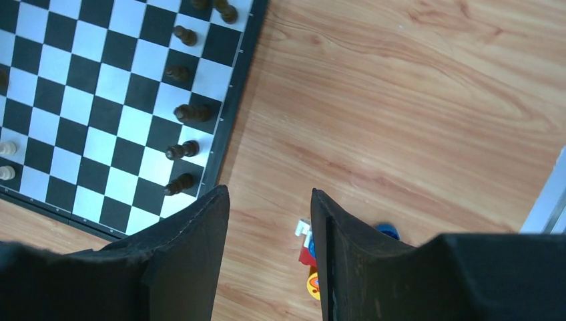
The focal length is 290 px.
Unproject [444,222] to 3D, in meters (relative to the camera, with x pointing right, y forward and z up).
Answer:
(0.172, 0.298, -0.066)

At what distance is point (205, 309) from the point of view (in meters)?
0.102

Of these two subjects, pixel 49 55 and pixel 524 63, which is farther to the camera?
pixel 49 55

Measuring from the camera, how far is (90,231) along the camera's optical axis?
33.2 centimetres

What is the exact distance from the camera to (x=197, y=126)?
0.984ft

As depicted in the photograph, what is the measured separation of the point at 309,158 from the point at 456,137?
5.88 inches

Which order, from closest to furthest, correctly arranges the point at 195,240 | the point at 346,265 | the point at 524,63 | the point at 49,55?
1. the point at 346,265
2. the point at 195,240
3. the point at 524,63
4. the point at 49,55

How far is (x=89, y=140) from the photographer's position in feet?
1.048

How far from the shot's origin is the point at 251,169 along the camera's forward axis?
31.9 cm

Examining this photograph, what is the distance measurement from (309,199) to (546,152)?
0.236 metres

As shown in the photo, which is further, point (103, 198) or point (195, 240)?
point (103, 198)

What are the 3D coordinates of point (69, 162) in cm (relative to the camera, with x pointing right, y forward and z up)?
(-24.2, 32.7, -0.5)

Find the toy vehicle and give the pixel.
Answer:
[311, 265]

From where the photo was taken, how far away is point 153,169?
31.3 cm

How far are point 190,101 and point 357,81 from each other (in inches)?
6.82

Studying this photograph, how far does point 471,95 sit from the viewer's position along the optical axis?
10.98 inches

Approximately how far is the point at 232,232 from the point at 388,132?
0.669 ft

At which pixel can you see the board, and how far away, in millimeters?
[87,87], 311 millimeters

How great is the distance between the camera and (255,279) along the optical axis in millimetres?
336
